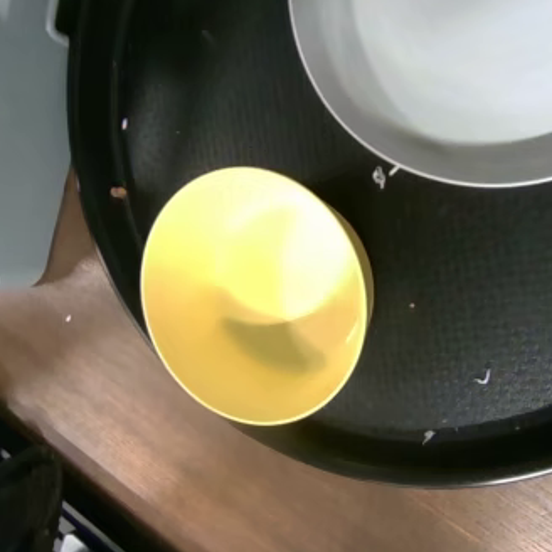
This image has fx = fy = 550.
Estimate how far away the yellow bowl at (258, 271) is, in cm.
27.6
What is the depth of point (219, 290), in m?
0.303
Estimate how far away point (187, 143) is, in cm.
31.1
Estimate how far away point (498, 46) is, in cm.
23.7
